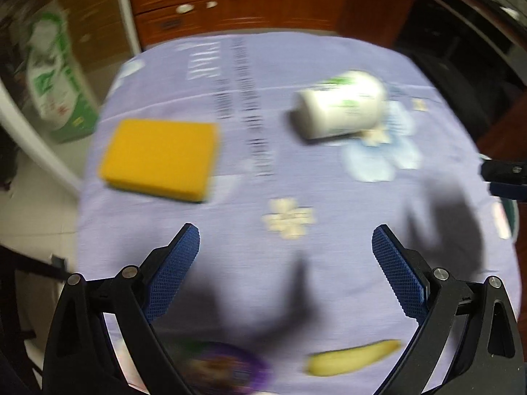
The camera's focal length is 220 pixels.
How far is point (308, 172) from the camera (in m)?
0.223
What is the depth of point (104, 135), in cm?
20.9
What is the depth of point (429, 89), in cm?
35.8
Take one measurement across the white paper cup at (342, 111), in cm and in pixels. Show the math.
True span ≈ 6.3 cm
Edge pixels: (330, 78), (351, 134)
Apparent span = √((351 - 330)² + (134 - 78)²) = 60 px
